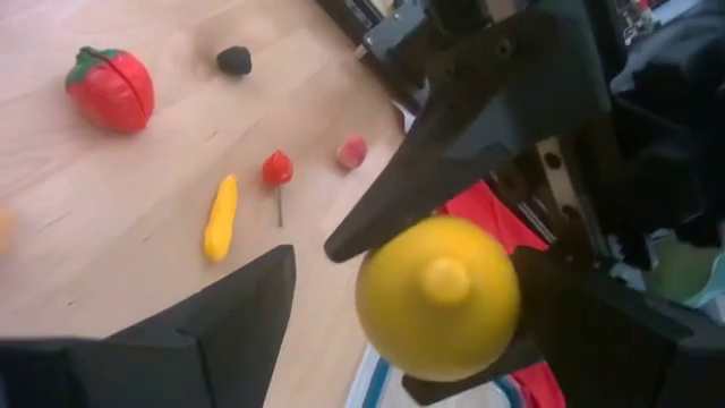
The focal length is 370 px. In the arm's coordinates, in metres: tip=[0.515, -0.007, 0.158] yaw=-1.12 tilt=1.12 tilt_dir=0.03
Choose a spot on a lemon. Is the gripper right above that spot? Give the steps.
Lemon: at (436, 297)
Spot straight below the gripper: (196, 357)
Error right in the picture ≈ -0.006 m (measured parallel to the ground, though from here the point appears right of the landing spot)
Error up in the picture ≈ -0.016 m (measured parallel to the ground, though from here the point appears above the landing spot)
Picture right, in the arm's axes = (cos(yaw), sin(yaw)) = (cos(-1.12), sin(-1.12)) = (0.436, -0.900)
Picture up, in the arm's axes = (-sin(yaw), cos(yaw)) = (0.900, 0.436)
Move = error right · picture right + error up · picture up = -0.006 · (0.436, -0.900) + (-0.016) · (0.900, 0.436) = (-0.017, -0.002) m
Goal = tip + move = (0.515, -0.007) + (-0.017, -0.002) = (0.498, -0.009) m
Length of the move = √((-0.017)² + (-0.002)²) = 0.017 m
Lined up (within 0.02 m)? 0.017 < 0.02, so yes
